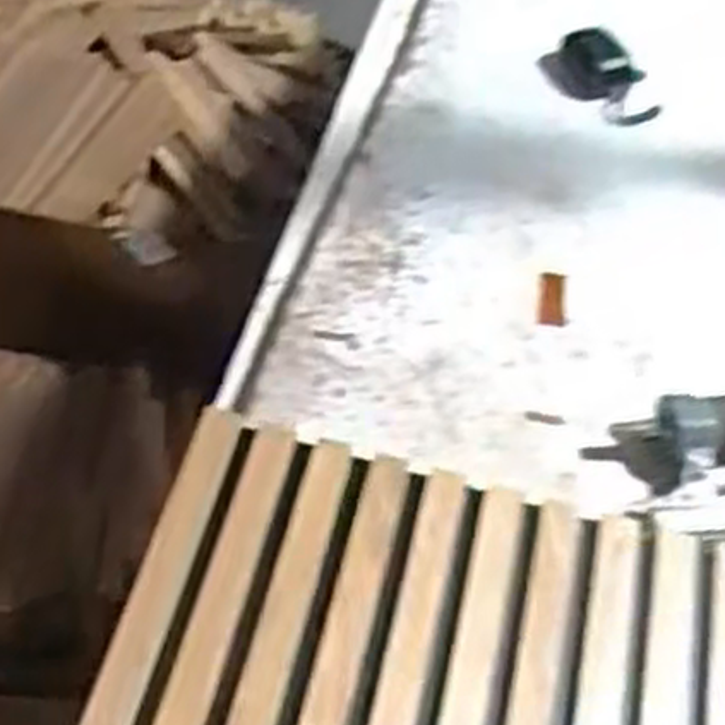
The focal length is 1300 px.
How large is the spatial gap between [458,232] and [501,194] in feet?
0.174

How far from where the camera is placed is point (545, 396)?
840 mm

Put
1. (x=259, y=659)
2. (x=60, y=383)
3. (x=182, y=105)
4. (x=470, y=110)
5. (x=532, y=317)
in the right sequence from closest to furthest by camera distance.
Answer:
1. (x=259, y=659)
2. (x=532, y=317)
3. (x=470, y=110)
4. (x=60, y=383)
5. (x=182, y=105)

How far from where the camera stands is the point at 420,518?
68.3cm

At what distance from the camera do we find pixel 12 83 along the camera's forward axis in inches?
49.85

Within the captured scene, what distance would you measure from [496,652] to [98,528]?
23.30 inches

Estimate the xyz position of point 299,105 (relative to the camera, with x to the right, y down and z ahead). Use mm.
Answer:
(-65, -259, 1348)

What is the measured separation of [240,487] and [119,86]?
67.5cm

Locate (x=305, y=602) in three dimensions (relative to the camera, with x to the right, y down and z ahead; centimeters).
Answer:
(-2.9, 12.1, 64.9)

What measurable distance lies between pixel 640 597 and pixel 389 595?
0.135 meters

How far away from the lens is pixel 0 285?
1.281m

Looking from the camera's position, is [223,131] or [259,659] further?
[223,131]

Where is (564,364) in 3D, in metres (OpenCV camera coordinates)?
(0.133, 0.002, 0.860)

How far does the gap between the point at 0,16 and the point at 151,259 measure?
1.014 feet

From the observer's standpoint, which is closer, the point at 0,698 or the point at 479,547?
the point at 479,547

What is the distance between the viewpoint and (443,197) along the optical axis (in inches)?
37.13

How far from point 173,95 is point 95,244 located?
16.9 centimetres

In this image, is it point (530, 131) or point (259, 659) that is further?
point (530, 131)

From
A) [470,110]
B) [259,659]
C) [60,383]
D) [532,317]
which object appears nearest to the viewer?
[259,659]

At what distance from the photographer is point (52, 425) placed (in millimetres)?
1167

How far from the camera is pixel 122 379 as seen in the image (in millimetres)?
1169

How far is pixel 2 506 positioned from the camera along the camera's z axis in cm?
115.2

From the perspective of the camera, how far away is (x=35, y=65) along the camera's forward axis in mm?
1286
